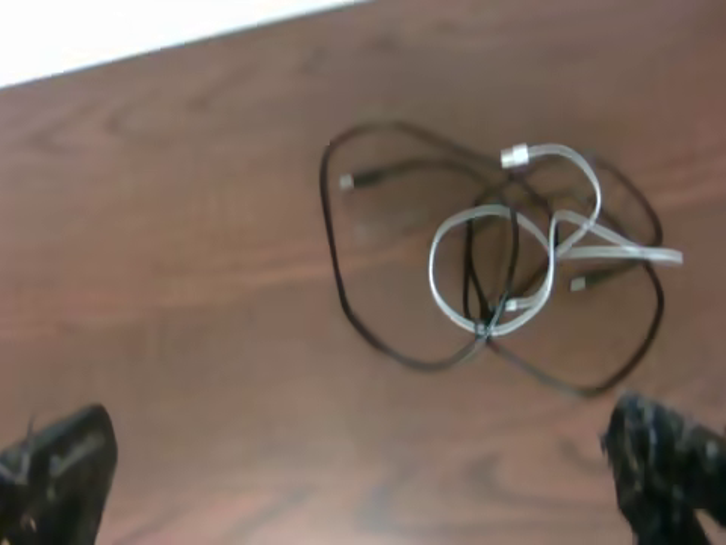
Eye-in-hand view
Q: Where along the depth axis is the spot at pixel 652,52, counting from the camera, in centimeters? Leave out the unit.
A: 52.4
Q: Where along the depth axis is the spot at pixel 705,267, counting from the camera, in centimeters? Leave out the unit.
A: 43.8
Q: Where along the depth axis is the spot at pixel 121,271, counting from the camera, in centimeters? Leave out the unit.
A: 49.8
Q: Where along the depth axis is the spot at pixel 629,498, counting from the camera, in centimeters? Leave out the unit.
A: 8.2
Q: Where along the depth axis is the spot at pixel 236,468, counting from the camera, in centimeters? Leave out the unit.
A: 41.9
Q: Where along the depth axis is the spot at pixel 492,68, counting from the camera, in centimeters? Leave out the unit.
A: 53.8
